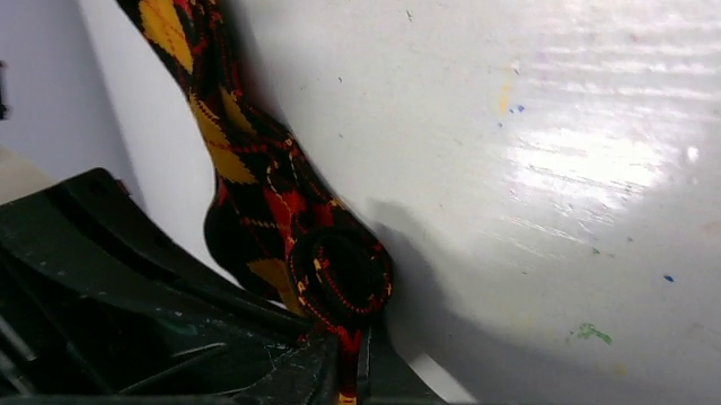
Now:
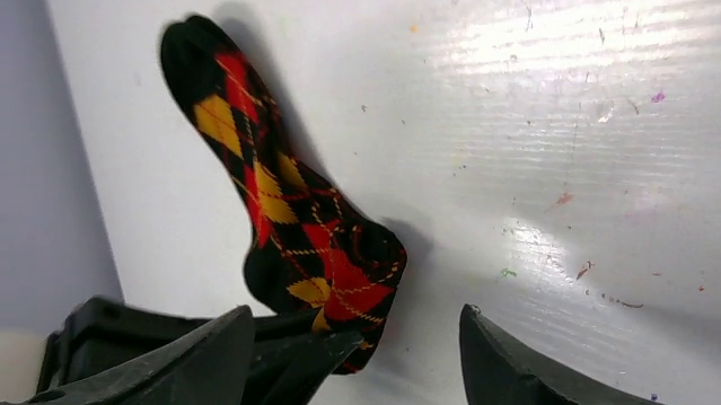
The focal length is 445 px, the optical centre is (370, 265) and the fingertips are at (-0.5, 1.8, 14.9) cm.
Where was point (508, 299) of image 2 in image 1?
[585, 375]
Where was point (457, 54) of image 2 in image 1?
out of view
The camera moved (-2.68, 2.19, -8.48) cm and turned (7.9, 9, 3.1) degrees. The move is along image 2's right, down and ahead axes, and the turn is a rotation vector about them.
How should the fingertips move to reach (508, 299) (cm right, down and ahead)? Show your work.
Same point in image 1: (585, 375)
Lens distortion: small
Without the rotation = (585, 375) rotated by (-7.9, -9, -3.1) degrees = (518, 424)
Parallax in y = 424 - 299 = 125 px
Pixels from centre = 424 - 265 = 159 px
Depth = (focal length * move down - pixels from centre * move ahead) / parallax = (445 * 2.19 - 159 * (-8.48)) / 125 = (974.55 - (-1348.32)) / 125 = 2322.87 / 125 = 18.6 cm
Right of the camera = (x - centre x) * depth / focal length = (508 - 370) * 18.6 / 445 = 5.8 cm
Down from the camera = (y - centre y) * depth / focal length = (299 - 265) * 18.6 / 445 = 1.4 cm
Offset = (right, down, depth) - fingertips = (5.8, 1.4, 18.6) - (-0.5, 1.8, 14.9) = (6.3, -0.4, 3.7) cm
Between the fingers? no
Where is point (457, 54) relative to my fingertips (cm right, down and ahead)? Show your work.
Same point in image 1: out of view, so can't triangulate
Depth ~ 17.1 cm
Right of the camera = (x - centre x) * depth / focal length = (457 - 370) * 17.1 / 445 = 3.3 cm
Down from the camera = (y - centre y) * depth / focal length = (54 - 265) * 17.1 / 445 = -8.1 cm
Offset = (right, down, depth) - fingertips = (3.3, -8.1, 17.1) - (-0.5, 1.8, 14.9) = (3.8, -9.9, 2.2) cm
Between the fingers? no
